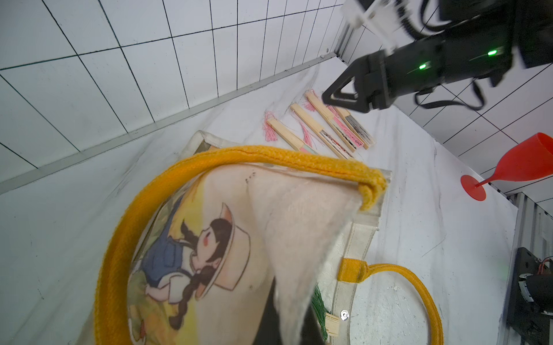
Q: Is the point at column 419, row 60 nearer the camera than the point at column 58, row 258, or is it the reverse?
A: That would be the point at column 419, row 60.
Q: Distance of the point at column 114, row 164 from the lens?
A: It's about 0.34 metres away.
Q: Depth ordering question: the point at column 461, row 55 in front of the point at column 325, row 113 relative to the camera? Return a boolean.
A: True
Q: What is the depth value of the point at column 455, row 185?
A: About 0.52 metres.
